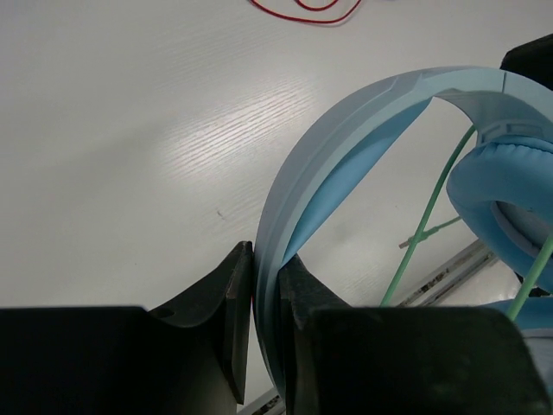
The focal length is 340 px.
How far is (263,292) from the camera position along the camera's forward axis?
0.12m

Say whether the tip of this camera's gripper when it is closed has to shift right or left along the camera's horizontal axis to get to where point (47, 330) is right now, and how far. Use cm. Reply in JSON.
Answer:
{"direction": "left", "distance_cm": 1.7}

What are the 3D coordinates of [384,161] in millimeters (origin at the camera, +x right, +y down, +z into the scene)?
(130, -63, 419)

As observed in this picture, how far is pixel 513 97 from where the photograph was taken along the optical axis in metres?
0.13

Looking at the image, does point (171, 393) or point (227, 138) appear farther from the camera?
point (227, 138)

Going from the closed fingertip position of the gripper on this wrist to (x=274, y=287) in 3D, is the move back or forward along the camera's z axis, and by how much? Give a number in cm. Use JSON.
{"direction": "back", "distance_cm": 3.5}

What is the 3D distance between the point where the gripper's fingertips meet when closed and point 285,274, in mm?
45

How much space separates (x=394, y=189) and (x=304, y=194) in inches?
13.25

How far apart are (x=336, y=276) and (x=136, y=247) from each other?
0.714ft

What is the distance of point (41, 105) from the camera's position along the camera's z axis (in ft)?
1.10

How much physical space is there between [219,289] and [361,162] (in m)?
0.07

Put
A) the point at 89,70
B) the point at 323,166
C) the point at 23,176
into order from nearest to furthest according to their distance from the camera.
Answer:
1. the point at 323,166
2. the point at 23,176
3. the point at 89,70

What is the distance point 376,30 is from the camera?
44.2 cm

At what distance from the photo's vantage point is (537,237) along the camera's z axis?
6.33 inches

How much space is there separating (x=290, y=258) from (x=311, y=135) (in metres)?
0.05

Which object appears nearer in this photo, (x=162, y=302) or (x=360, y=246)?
(x=162, y=302)

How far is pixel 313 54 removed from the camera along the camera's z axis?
0.41m

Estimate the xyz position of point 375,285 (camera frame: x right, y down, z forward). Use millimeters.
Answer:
(113, 86, 395)

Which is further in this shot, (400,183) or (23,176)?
(400,183)

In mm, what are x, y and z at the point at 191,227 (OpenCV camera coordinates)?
(-92, 16, 355)

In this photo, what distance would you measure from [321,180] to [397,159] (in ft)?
1.14

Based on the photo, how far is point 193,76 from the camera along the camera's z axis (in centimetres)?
37.6

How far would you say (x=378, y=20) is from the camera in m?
0.44

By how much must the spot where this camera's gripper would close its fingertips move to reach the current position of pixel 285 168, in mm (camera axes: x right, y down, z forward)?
(8, -33, -22)

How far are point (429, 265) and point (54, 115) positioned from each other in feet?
1.47

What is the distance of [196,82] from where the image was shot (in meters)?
0.38

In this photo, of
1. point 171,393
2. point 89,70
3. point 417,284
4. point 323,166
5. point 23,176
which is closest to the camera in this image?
point 171,393
